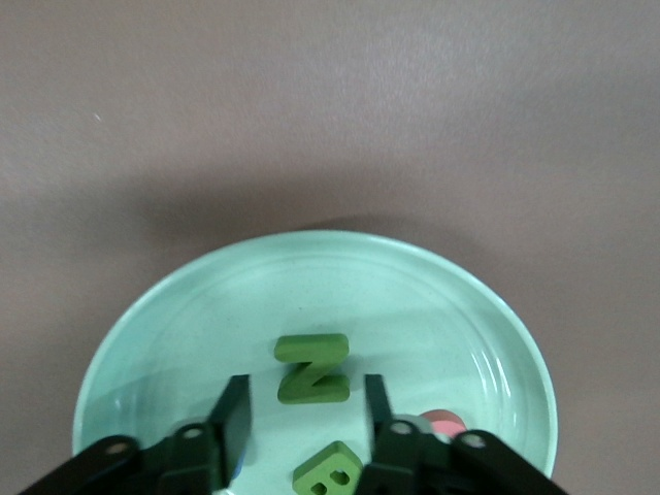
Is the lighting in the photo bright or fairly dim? The lighting is fairly dim, with soft shadows on the surface.
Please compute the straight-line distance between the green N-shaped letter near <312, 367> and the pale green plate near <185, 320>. ~5.8 cm
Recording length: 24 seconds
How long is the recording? 24 seconds
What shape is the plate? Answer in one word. Round
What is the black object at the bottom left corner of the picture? It is one of the gripper's fingers.
